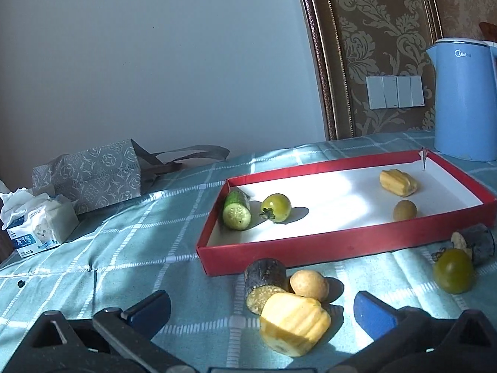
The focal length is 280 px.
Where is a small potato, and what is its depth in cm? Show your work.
Pixel: (309, 285)
Edge pixels: (289, 278), (329, 290)
Apparent size = √((329 − 289)² + (290 − 278)²) = 42 px
Real size ≈ 3.3 cm
Distance from the camera = focal length × real size / apparent size = 280 × 3.3 / 42 = 22.0 cm
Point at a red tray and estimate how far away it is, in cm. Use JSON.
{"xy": [346, 246], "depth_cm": 23.9}
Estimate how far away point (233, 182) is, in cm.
41.1
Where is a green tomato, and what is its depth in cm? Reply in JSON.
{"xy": [453, 271], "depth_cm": 17.1}
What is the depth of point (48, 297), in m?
0.279
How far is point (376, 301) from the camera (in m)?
0.114
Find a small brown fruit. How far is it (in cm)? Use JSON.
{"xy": [405, 210], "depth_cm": 26.2}
